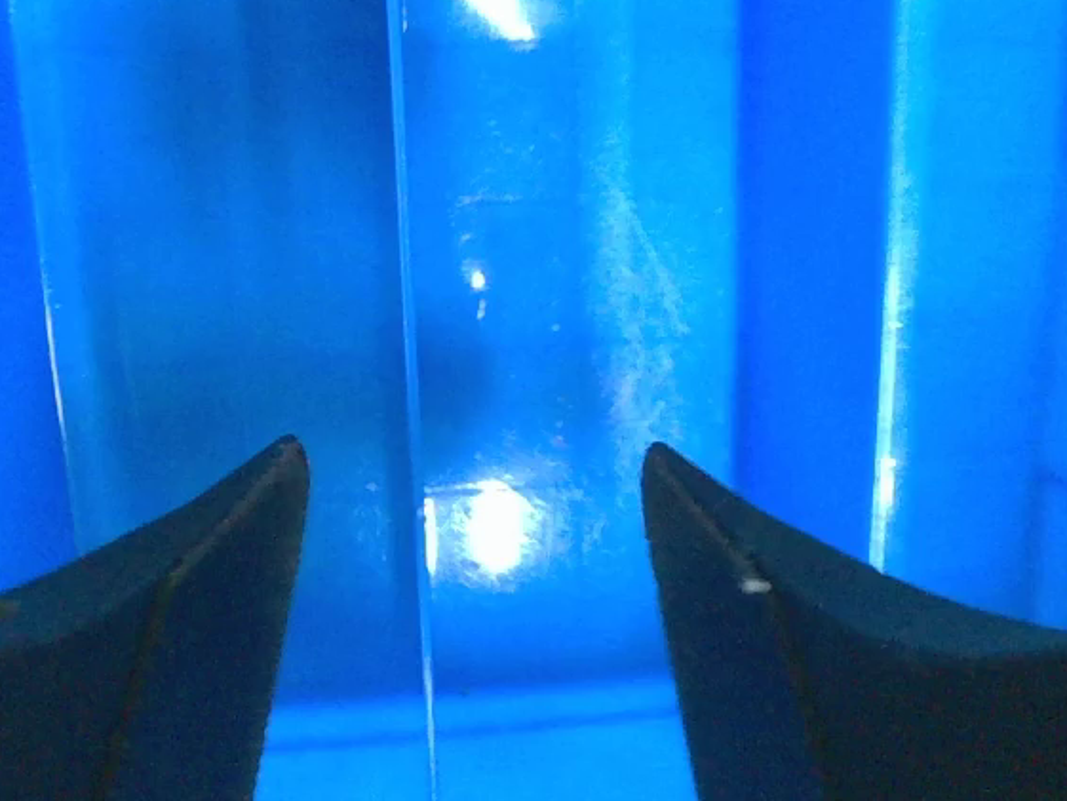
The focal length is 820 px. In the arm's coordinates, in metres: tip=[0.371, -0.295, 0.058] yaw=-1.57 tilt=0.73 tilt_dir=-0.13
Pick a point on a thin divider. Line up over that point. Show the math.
Thin divider: at (406, 269)
Going straight down, the gripper lands at: (457, 403)
Error right in the picture ≈ -0.012 m
Error up in the picture ≈ 0.032 m
Picture right, in the arm's axes = (cos(yaw), sin(yaw)) = (cos(-1.57), sin(-1.57)) = (0.001, -1.000)
Picture up, in the arm's axes = (-sin(yaw), cos(yaw)) = (1.000, 0.001)
Move = error right × picture right + error up × picture up = -0.012 × (0.001, -1.000) + 0.032 × (1.000, 0.001) = (0.032, 0.012) m
Goal = tip + move = (0.371, -0.295) + (0.032, 0.012) = (0.403, -0.283) m
Length of the move = √(0.032² + 0.012²) = 0.034 m
Already lined up (within 0.02 m)? 0.034 ≥ 0.02, so no
